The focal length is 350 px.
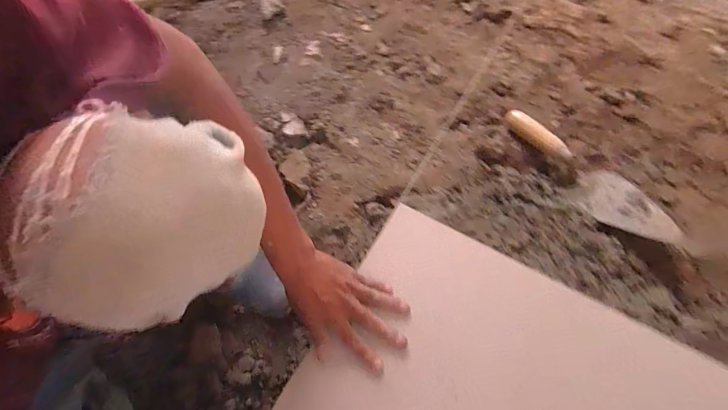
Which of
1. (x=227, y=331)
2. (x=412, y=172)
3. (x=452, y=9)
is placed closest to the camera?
(x=227, y=331)

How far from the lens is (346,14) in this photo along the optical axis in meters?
0.800

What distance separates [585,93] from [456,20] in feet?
1.022

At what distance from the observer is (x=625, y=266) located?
514 mm

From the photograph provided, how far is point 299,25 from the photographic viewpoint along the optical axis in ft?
2.591

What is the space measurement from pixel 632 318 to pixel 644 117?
0.411 metres

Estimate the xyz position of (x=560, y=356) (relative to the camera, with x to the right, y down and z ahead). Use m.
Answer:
(0.246, 0.189, 0.438)

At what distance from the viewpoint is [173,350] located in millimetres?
501

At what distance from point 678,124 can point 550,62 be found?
10.16 inches

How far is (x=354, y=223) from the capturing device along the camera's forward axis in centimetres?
56.0

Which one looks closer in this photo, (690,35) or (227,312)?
(227,312)

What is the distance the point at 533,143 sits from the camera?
628 mm

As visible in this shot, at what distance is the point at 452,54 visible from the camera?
0.725 m

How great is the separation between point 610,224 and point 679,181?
19.7 centimetres

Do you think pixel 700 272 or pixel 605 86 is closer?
pixel 700 272

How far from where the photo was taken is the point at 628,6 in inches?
31.11

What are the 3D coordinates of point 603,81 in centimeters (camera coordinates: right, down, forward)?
(48.0, -24.8, 70.2)

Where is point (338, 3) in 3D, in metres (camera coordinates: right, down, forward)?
(-0.060, -0.466, 0.809)

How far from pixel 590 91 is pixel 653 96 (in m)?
0.114

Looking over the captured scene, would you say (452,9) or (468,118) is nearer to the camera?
(468,118)

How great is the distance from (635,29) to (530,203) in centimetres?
53.6

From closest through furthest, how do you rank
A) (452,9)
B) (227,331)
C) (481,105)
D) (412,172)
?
(227,331)
(412,172)
(481,105)
(452,9)

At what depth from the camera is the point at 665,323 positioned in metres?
0.462
